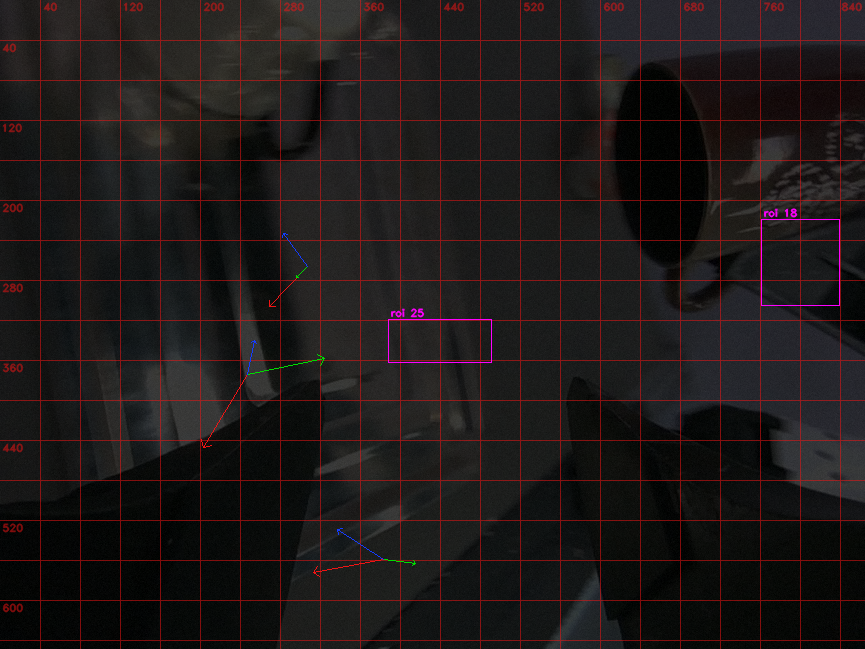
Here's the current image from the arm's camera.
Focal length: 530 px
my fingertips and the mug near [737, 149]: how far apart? 11 centimeters.
